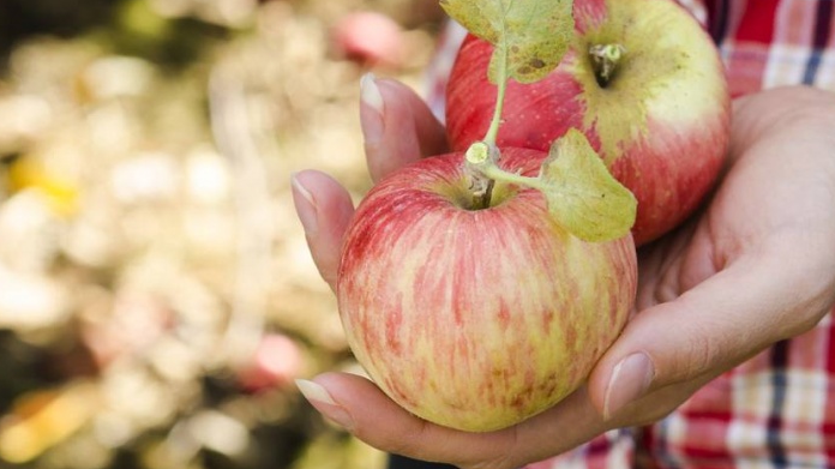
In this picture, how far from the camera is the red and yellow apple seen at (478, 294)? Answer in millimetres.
417
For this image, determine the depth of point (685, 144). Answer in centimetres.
47.1
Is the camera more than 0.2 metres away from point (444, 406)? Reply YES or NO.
YES
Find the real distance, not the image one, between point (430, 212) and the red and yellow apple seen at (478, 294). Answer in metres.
0.024
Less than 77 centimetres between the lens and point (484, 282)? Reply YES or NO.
YES
